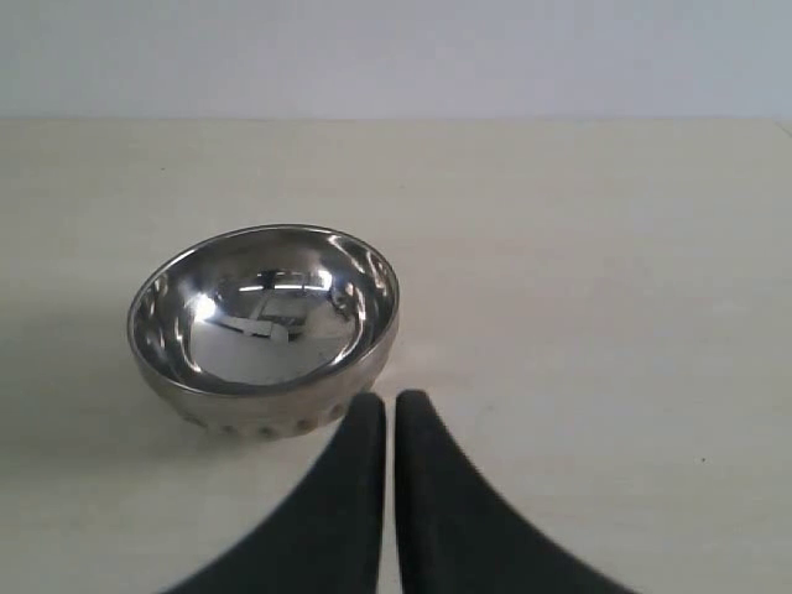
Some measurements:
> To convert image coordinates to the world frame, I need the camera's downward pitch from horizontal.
Approximately 39 deg
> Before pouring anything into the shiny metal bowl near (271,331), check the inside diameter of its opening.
Approximately 4.9 inches
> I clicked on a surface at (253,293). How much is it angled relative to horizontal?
Approximately 20 deg
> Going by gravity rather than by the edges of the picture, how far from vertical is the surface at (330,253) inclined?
Approximately 24 deg
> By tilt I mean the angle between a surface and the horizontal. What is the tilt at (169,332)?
Approximately 51 deg
